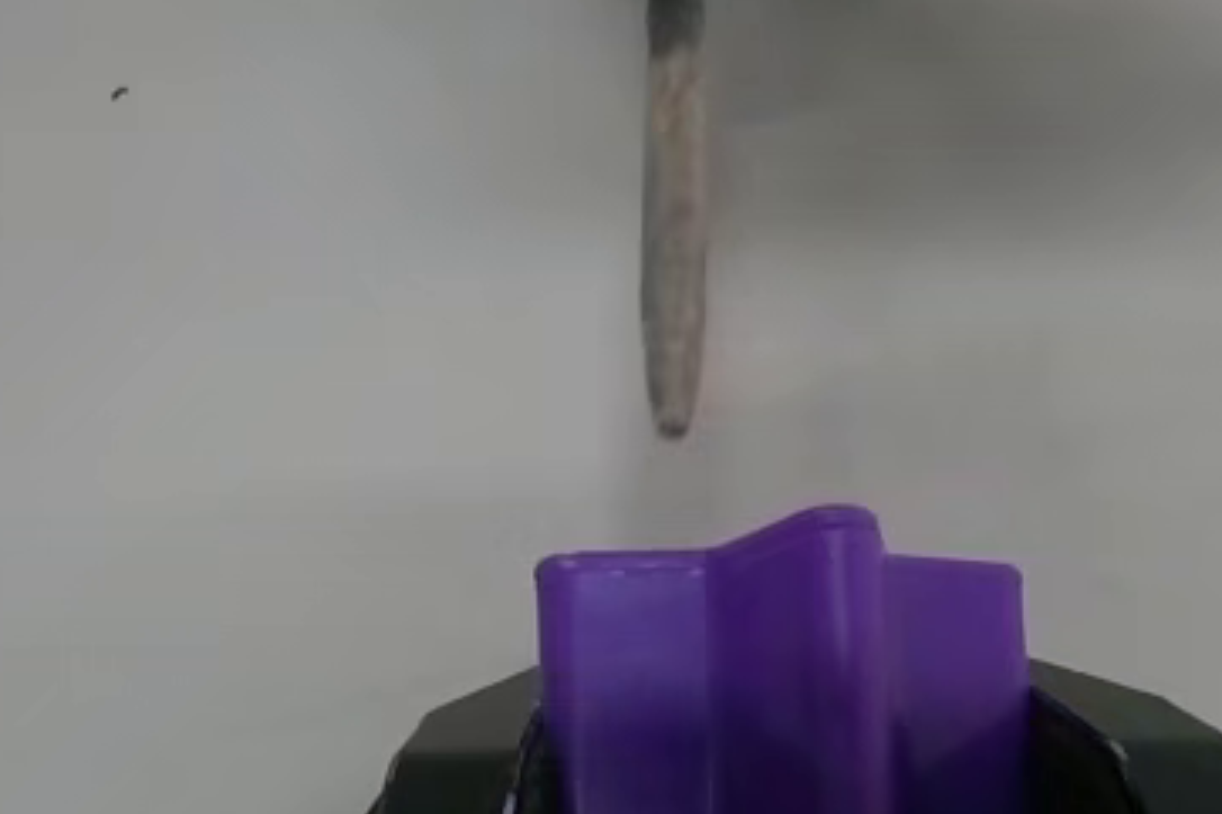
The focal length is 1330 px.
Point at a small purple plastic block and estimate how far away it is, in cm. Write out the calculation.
Location: (791, 704)
Opposite edges: (566, 780), (1020, 749)
Span in the image = sqrt((1020 - 566)**2 + (780 - 749)**2) = 455 px
Actual span ~ 2.9 cm
Distance = focal length * actual span / span in the image = 1330 * 2.9 / 455 = 8.5 cm
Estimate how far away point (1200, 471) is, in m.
0.121
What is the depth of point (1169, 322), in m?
0.126
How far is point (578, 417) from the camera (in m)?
0.117
